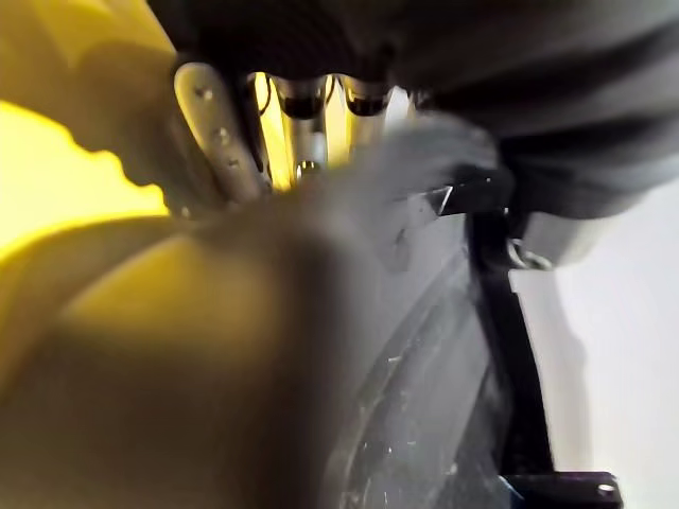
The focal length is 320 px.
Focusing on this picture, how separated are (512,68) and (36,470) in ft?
0.345

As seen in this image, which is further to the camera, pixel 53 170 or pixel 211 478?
pixel 53 170

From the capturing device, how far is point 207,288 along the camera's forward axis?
7.1 cm

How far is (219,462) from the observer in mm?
61

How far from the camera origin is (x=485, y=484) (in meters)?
0.107

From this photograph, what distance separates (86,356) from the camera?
0.064 metres

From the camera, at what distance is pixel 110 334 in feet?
0.216

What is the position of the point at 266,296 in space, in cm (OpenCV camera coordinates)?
(-1.8, 0.7, 7.1)

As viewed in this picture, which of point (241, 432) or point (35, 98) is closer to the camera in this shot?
point (241, 432)

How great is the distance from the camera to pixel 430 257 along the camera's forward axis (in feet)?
0.383

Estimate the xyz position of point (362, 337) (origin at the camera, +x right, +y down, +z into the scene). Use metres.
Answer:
(0.004, 0.024, 0.104)

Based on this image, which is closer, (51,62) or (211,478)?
(211,478)

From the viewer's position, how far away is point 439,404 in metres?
0.105

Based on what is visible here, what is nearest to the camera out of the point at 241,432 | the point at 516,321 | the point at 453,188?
the point at 241,432

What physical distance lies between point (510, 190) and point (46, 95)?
0.403 feet

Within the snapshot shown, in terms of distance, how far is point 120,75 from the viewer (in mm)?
95

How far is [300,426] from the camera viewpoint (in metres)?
0.071

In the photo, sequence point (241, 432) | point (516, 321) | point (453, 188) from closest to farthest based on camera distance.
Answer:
point (241, 432), point (453, 188), point (516, 321)

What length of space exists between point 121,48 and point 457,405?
0.146 metres

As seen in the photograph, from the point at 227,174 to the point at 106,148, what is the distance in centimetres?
3.5

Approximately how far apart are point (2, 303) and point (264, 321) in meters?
0.061

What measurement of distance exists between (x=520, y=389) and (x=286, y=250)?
8.1 cm

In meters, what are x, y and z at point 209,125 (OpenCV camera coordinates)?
(-0.037, -0.037, 0.085)
